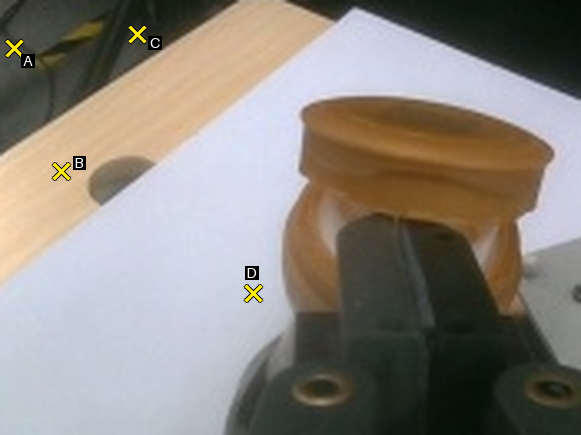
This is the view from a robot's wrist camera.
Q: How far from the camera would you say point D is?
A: 0.397 metres
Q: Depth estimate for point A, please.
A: 1.710 metres
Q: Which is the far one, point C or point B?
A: Point C
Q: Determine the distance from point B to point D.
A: 0.176 metres
